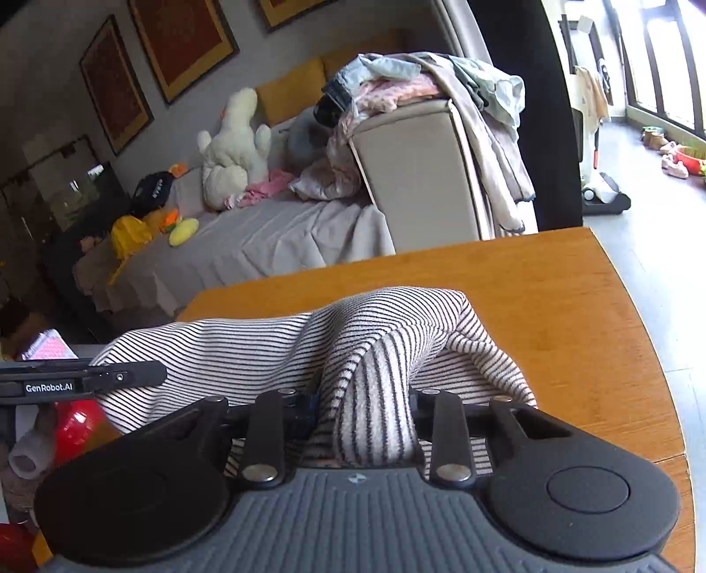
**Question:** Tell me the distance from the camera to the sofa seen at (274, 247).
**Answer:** 91.8cm

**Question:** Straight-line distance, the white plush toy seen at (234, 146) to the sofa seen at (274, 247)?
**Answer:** 75.1cm

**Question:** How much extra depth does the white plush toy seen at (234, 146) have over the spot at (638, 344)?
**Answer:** 114.5cm

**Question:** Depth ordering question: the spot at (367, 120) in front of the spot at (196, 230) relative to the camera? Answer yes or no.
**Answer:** yes

